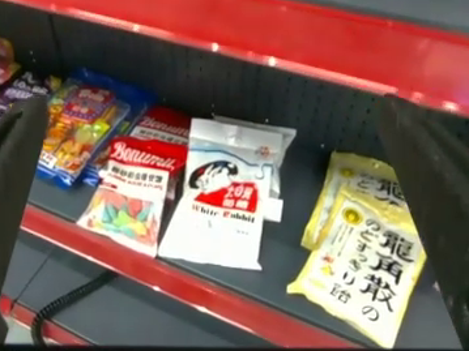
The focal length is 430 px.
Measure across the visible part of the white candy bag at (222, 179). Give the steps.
True size ≈ 20.9 cm
Edge pixels: (209, 262), (232, 126)
Size in pixels = √((232 - 209)² + (262 - 126)²) = 138 px
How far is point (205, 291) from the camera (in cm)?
56.5
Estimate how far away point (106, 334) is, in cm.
90.6
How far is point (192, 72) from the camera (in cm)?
73.9
